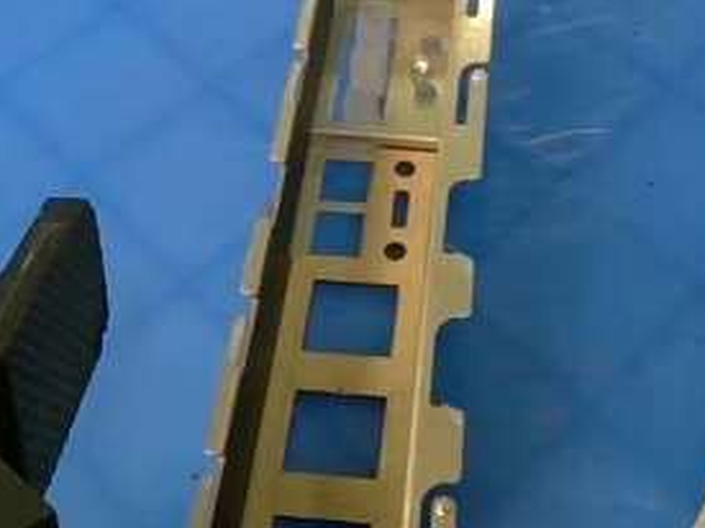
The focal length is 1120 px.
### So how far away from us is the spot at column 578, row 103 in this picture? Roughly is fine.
Roughly 21 cm

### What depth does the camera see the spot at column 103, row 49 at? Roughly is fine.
Roughly 23 cm

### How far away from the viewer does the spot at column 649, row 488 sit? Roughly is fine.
Roughly 17 cm

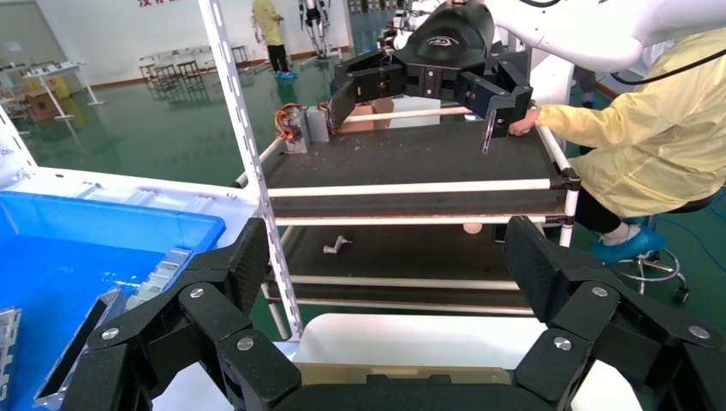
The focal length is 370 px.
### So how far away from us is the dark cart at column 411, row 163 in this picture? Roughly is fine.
Roughly 133 cm

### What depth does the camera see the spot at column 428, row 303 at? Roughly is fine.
Roughly 131 cm

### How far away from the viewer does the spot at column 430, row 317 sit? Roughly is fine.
Roughly 76 cm

